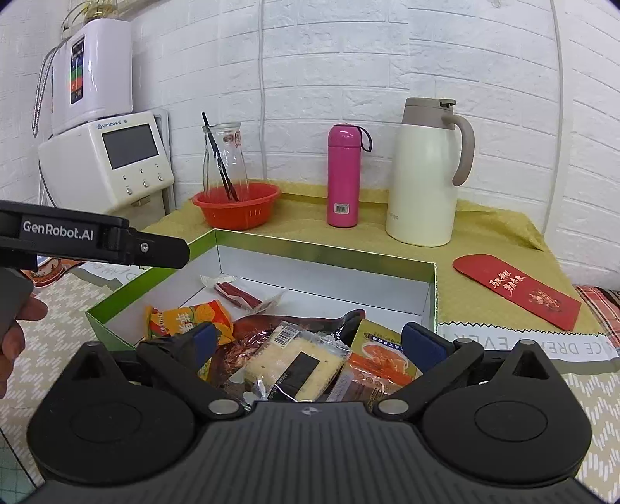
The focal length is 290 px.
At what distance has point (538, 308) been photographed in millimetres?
294

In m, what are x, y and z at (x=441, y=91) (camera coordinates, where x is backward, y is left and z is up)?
(-0.465, -0.258, 0.319)

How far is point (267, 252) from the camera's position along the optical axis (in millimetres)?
348

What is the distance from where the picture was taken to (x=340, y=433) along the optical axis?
0.158 ft

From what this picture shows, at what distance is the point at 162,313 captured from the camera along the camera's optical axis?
0.866ft

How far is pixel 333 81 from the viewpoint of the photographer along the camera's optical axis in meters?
0.522

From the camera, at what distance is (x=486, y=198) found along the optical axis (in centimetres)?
52.3

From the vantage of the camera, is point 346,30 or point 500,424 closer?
point 500,424

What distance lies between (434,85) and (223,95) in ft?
1.556

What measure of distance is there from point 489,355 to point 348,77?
1.905ft

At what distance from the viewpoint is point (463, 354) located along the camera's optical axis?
0.080 metres

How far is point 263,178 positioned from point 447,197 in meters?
0.414

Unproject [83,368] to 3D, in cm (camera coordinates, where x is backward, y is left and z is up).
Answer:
(-6.0, 6.7, -3.4)

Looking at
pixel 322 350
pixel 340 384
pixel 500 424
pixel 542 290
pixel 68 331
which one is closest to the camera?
pixel 500 424

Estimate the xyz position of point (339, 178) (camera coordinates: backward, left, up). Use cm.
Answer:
(-53.2, -5.5, 13.9)

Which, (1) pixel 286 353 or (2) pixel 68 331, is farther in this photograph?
(2) pixel 68 331

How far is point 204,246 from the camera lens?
35.4 centimetres

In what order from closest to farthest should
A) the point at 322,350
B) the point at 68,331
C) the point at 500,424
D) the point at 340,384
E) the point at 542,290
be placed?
the point at 500,424 < the point at 340,384 < the point at 322,350 < the point at 68,331 < the point at 542,290

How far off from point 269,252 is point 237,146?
0.295 meters

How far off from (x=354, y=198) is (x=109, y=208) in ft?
1.794

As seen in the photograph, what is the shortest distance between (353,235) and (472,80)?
1.328 feet

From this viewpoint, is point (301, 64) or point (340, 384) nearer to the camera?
point (340, 384)

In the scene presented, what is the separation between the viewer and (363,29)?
0.452m
